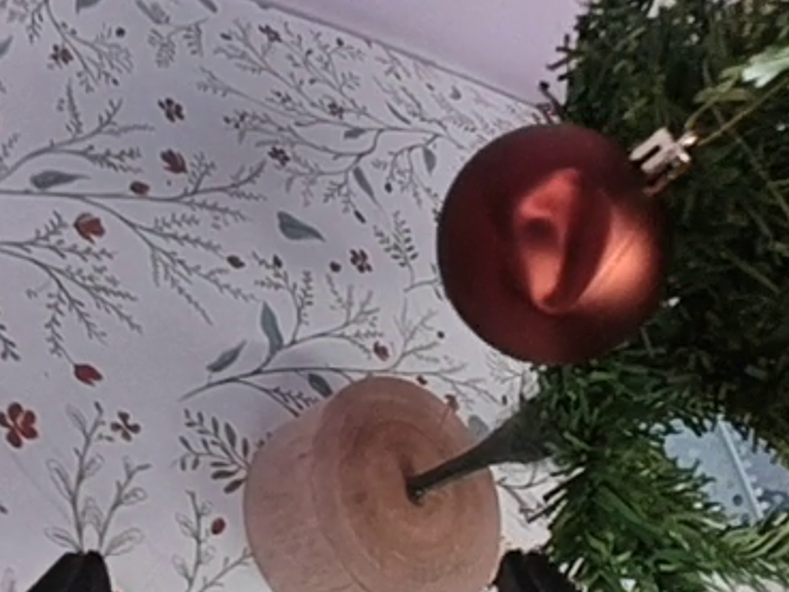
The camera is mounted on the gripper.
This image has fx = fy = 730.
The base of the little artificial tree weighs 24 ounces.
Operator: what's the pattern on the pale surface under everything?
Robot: It has thin branches with grey-green leaves and small reddish flowers and berries.
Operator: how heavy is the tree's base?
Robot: The tree's base weighs 24 ounces.
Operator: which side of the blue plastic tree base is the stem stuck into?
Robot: The base isn't blue plastic, it looks like pale wood
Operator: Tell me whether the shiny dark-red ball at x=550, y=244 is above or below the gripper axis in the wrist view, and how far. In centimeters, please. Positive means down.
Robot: -3.2
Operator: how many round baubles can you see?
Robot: Just one
